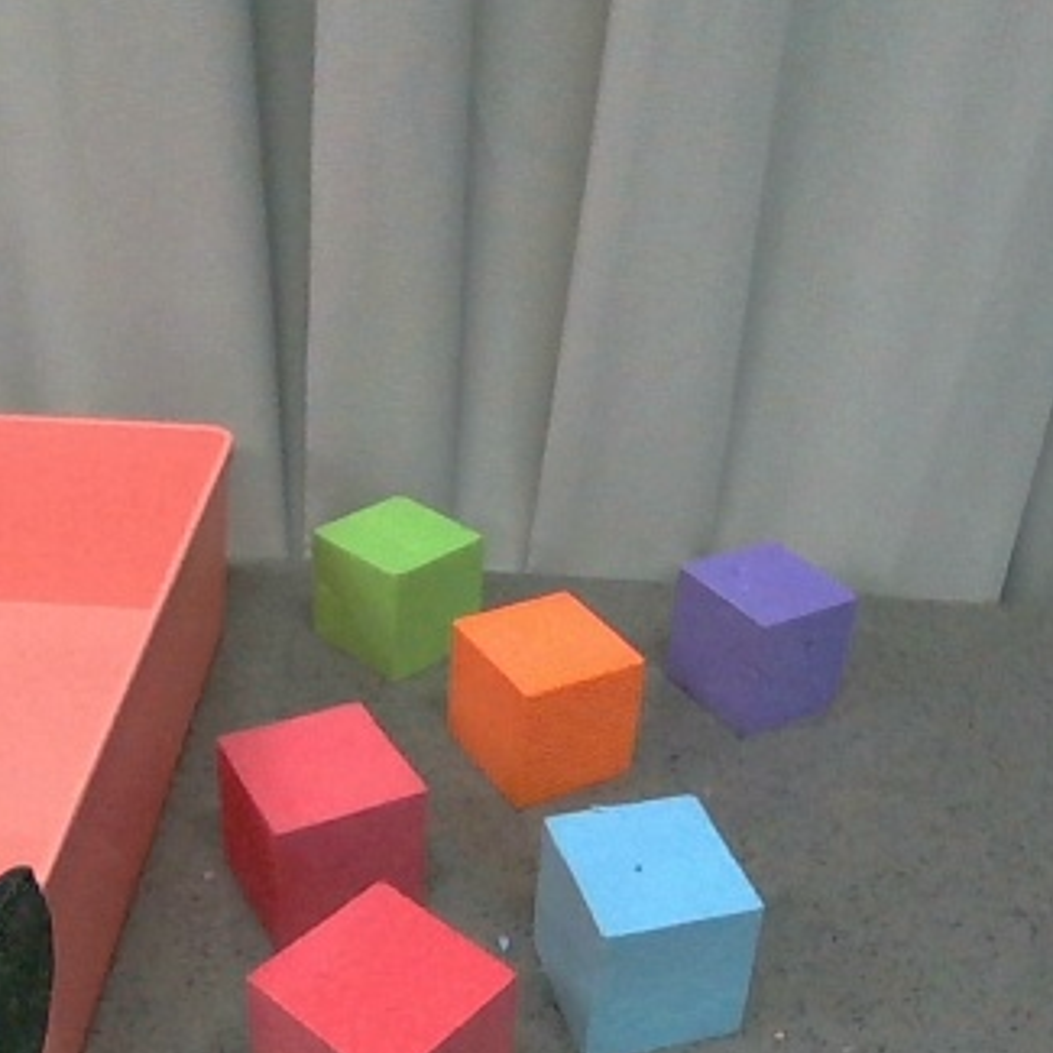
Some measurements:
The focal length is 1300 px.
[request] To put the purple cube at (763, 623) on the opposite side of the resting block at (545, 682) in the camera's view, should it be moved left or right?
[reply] left
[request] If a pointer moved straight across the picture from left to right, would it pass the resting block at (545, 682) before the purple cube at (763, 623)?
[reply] yes
